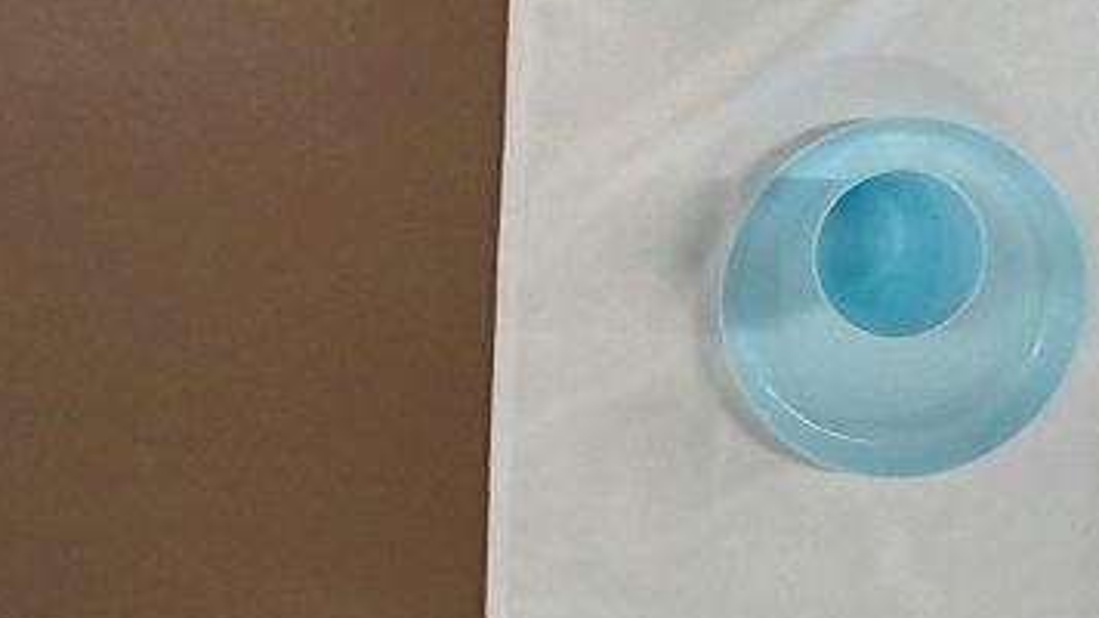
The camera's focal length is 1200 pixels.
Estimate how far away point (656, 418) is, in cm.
62.9
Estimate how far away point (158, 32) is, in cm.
60.3
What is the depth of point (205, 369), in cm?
62.7
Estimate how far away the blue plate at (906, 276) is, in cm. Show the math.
True size ≈ 18.5 cm
Edge pixels: (723, 296), (1085, 296)
Apparent size = 1085 - 723 = 362 px
Distance from the camera = focal length · true size / apparent size = 1200 · 18.5 / 362 = 61.3 cm
